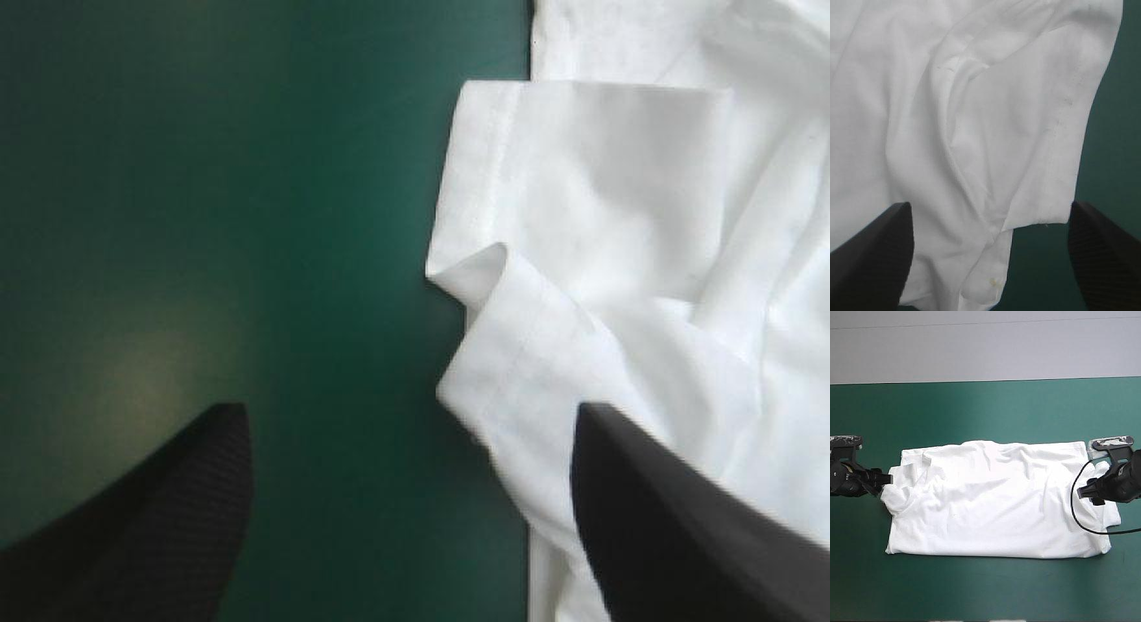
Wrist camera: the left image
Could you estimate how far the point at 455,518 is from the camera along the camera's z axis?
0.220 metres

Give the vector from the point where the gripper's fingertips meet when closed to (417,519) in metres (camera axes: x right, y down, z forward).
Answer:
(0.001, 0.051, 0.100)

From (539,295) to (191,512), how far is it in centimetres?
13.8

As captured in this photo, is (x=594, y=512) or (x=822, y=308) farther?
(x=822, y=308)

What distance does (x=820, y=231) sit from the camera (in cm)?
21.8

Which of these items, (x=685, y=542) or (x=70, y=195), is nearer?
(x=685, y=542)

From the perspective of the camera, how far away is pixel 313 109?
234 mm

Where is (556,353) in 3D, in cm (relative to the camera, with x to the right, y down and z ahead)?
(4.6, 2.3, 20.2)

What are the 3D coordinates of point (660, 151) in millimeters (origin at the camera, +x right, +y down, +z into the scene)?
(88, -45, 226)

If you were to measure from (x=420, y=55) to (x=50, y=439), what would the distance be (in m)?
0.189

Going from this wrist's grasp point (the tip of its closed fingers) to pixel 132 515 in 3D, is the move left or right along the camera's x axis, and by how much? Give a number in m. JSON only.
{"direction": "left", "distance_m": 0.035}

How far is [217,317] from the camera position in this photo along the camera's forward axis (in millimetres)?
227

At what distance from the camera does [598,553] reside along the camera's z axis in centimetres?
10.6

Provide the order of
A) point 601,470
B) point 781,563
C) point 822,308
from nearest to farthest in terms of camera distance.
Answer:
point 781,563 < point 601,470 < point 822,308

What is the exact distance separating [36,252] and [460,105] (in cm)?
16.1

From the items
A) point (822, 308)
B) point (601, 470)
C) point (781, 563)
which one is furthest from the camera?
point (822, 308)

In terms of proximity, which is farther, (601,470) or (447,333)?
(447,333)

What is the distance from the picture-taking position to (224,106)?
235 millimetres

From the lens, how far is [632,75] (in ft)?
0.757

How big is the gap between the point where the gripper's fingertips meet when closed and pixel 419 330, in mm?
108

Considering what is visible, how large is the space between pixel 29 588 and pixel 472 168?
0.188 m

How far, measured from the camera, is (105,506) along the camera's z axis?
0.268ft

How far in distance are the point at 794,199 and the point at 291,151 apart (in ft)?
0.575

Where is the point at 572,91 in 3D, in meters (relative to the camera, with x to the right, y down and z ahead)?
(0.058, -0.067, 0.229)

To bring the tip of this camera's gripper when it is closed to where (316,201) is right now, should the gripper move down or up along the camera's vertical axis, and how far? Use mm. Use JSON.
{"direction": "up", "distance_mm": 60}

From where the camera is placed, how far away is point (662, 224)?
22.7 cm

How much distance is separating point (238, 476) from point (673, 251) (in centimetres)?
17.2
